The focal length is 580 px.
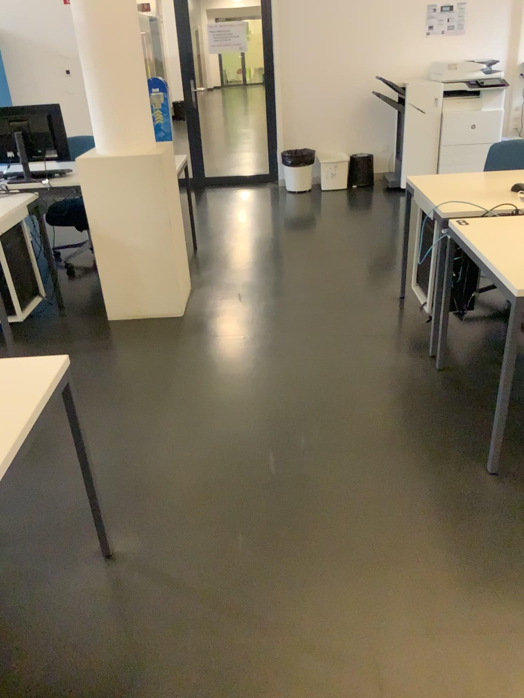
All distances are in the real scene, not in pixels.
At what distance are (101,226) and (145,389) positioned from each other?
110cm

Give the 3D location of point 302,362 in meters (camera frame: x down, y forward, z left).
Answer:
(0.11, 2.97, -0.21)

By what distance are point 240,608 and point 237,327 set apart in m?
1.91

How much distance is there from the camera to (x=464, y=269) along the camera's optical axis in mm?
2766

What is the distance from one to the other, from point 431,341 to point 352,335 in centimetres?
48

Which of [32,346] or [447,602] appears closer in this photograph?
[447,602]

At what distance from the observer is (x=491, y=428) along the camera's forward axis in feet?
7.15

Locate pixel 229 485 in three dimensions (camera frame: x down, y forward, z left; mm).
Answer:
(535, 2168, 117)

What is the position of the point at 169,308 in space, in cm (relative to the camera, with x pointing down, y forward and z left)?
(-20, 357, 56)

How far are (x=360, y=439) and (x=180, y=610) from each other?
1009mm

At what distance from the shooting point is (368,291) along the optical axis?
12.3 feet

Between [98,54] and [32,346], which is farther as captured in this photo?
[32,346]

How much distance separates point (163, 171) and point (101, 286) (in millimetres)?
800

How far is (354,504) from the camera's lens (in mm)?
2037

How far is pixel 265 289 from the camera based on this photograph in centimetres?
388

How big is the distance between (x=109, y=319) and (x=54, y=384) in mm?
2080

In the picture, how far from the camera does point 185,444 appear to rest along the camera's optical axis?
240 cm

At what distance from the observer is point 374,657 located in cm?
153

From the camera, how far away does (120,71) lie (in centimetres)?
307

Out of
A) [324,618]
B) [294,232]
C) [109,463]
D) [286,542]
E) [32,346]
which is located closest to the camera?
[324,618]

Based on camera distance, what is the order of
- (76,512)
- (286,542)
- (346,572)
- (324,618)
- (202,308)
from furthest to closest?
(202,308)
(76,512)
(286,542)
(346,572)
(324,618)

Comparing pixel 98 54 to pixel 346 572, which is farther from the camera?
pixel 98 54

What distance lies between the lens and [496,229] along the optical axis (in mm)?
2379
